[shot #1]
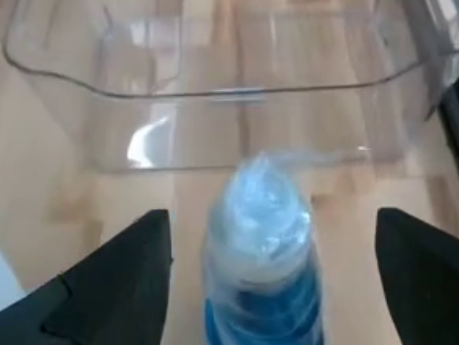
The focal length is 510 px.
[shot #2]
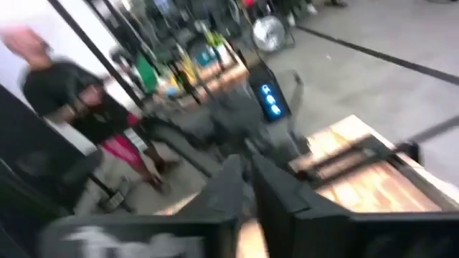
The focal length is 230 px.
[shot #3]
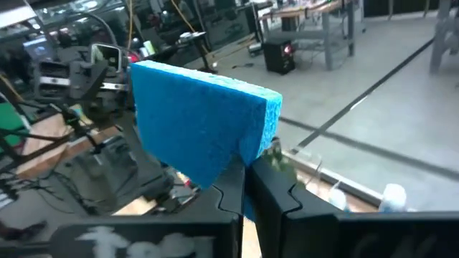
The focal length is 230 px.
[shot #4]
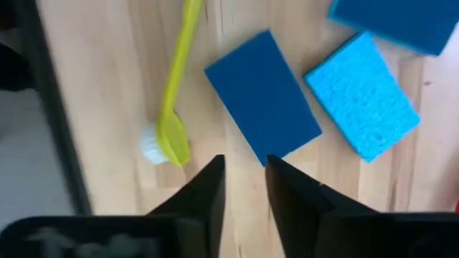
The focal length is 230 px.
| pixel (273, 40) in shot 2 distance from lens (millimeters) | 3401 |
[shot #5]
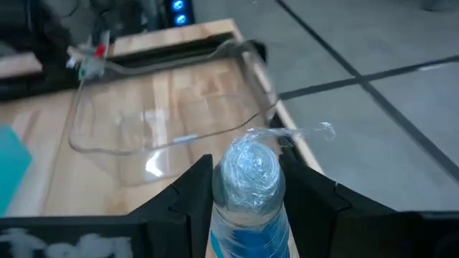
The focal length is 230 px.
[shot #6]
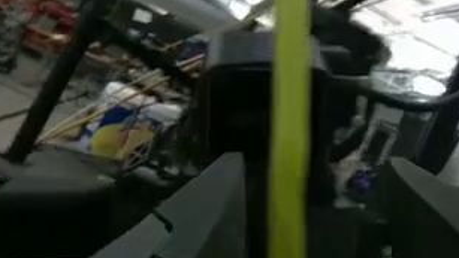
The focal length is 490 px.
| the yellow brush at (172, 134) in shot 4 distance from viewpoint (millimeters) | 195 |
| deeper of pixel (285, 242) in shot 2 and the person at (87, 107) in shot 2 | person at (87, 107) in shot 2 |
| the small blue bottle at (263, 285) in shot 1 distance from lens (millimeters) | 153 |
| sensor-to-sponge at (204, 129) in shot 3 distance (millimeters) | 112 |
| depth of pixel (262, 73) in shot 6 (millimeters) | 169 |
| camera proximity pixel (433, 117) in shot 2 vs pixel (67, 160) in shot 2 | pixel (433, 117) in shot 2 |
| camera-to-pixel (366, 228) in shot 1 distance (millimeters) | 311 |
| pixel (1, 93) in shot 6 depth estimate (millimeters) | 4941 |
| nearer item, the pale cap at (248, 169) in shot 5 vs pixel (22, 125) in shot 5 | pale cap at (248, 169) in shot 5 |
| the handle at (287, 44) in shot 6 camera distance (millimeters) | 106 |
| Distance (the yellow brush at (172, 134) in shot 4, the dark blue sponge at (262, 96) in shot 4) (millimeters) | 82 |
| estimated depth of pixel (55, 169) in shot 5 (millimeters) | 360 |
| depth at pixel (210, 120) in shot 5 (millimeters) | 408 |
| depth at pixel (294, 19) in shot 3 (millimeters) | 3620 |
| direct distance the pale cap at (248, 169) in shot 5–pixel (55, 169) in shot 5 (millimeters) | 388 |
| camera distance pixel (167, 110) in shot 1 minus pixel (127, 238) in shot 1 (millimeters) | 188 |
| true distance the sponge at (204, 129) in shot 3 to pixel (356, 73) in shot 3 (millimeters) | 3340 |
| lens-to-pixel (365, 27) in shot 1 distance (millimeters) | 403 |
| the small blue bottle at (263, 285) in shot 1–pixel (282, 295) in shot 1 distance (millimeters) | 9 |
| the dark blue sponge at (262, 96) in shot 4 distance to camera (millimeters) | 201 |
